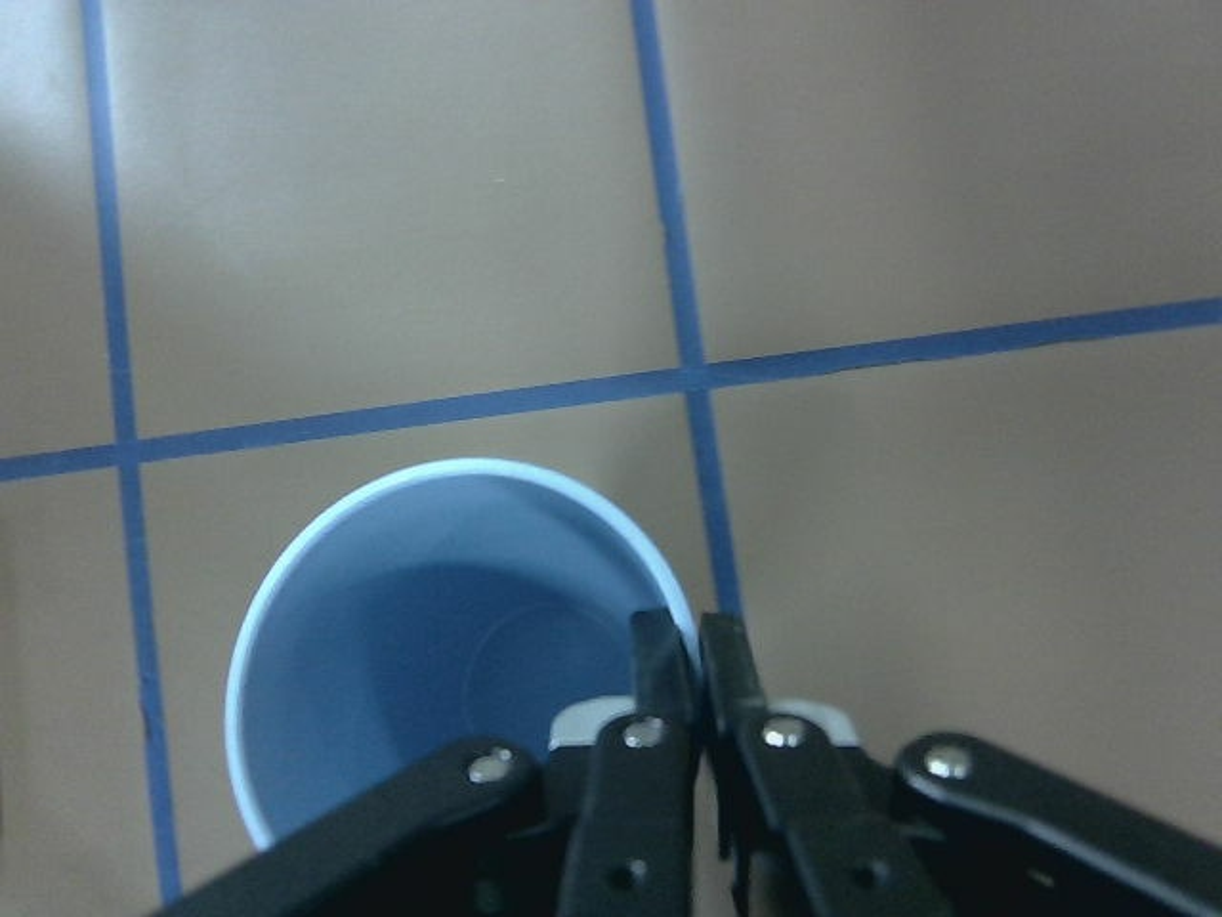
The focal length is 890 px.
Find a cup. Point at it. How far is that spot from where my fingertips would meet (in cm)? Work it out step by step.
Where the fingertips would meet: at (690, 672), depth ≈ 15.9 cm
Cup: at (455, 602), depth ≈ 22.9 cm
Ahead = object depth − fingertip depth = 22.9 − 15.9 = 7.0 cm
Right of the fingertips ≈ -5.5 cm
Down from the fingertips ≈ -0.1 cm
Straight-line distance = √(ahead² + right² + down²) = √(7.0² + (-5.5)² + (-0.1)²) = 8.9 cm
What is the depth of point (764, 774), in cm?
10.7
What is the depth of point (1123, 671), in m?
0.322
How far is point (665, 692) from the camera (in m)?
0.130
